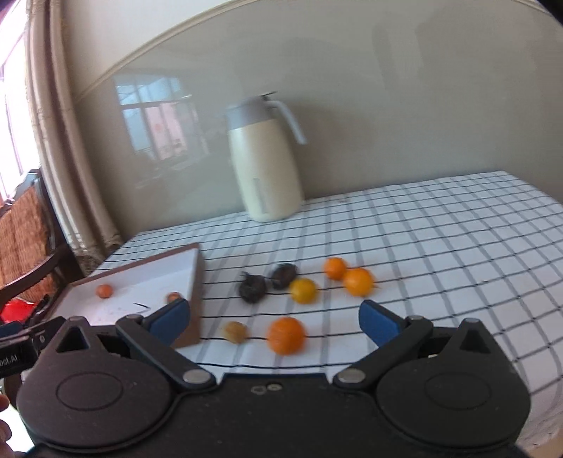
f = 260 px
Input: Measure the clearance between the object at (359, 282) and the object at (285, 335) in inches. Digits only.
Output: 3.0
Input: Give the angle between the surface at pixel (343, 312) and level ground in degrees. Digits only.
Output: 0
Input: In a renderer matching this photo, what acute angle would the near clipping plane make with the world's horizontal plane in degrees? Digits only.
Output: 66
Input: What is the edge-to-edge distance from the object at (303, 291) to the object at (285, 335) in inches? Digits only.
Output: 2.1
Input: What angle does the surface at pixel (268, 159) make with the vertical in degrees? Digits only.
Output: 6
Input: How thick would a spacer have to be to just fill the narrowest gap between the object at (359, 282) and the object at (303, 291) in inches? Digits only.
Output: 1.3
